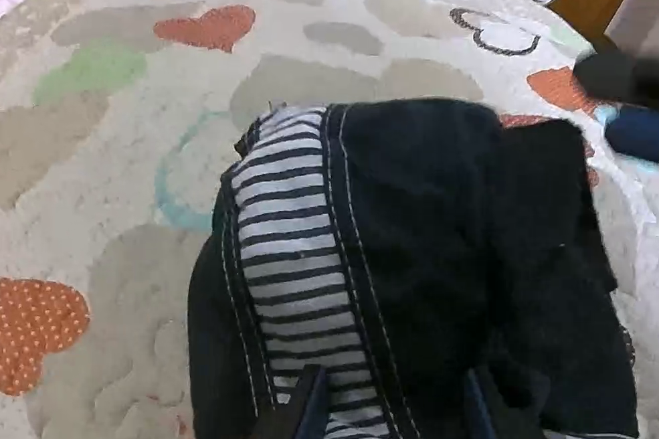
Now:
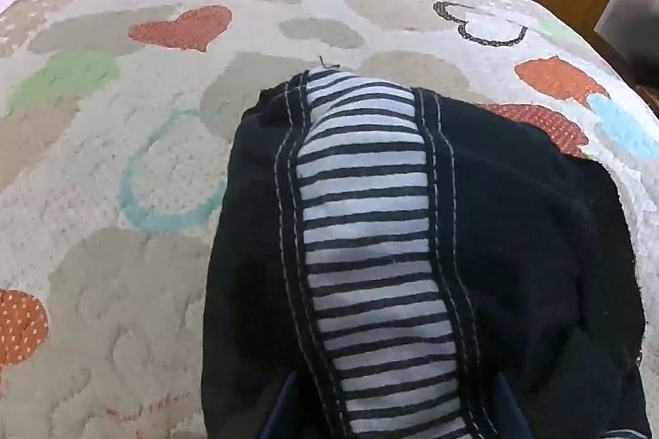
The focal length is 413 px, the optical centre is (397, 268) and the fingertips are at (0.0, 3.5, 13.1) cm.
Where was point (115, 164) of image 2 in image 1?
[148, 162]
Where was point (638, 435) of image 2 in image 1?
[622, 437]
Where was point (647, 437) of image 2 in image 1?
[633, 437]
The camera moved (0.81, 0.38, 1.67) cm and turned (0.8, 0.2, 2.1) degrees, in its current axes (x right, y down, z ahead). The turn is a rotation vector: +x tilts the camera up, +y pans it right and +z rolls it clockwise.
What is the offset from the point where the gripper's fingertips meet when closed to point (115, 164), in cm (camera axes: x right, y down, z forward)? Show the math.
In image 1: (148, 162)
Lens distortion: too large to triangulate
Depth ≈ 16.4 cm
Right of the camera ≈ -13.9 cm
Down from the camera ≈ -5.1 cm
Offset = (right, down, depth) - fingertips = (-13.9, -5.1, 16.4) - (0.0, 3.5, 13.1) = (-13.9, -8.6, 3.3) cm
Between the fingers? no
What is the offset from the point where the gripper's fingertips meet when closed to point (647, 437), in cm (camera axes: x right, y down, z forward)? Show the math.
In image 1: (633, 437)
Lens distortion: too large to triangulate
Depth ≈ 12.2 cm
Right of the camera ≈ 9.2 cm
Down from the camera ≈ 6.2 cm
Offset = (right, down, depth) - fingertips = (9.2, 6.2, 12.2) - (0.0, 3.5, 13.1) = (9.2, 2.7, -0.9) cm
Between the fingers? no
